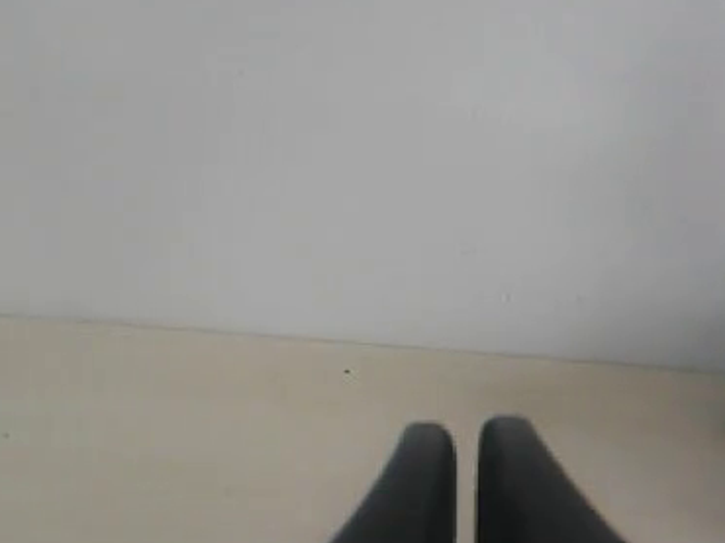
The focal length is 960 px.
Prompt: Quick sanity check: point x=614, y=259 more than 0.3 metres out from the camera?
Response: Yep

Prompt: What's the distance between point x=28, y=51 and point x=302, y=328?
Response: About 0.254 metres

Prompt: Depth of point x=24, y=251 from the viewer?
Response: About 0.699 metres

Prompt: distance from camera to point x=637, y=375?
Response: About 0.685 metres

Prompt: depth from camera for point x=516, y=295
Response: About 0.686 metres

